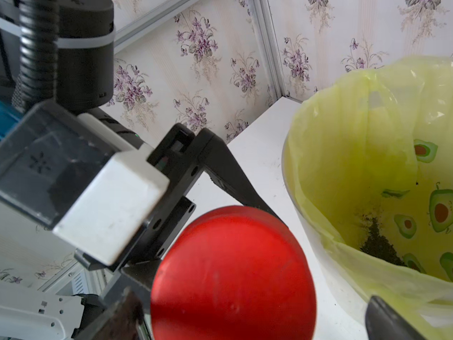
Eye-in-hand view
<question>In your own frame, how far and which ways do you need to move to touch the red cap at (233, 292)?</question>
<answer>0.6 centimeters to the left, 0.9 centimeters up, 0.0 centimeters forward.</answer>
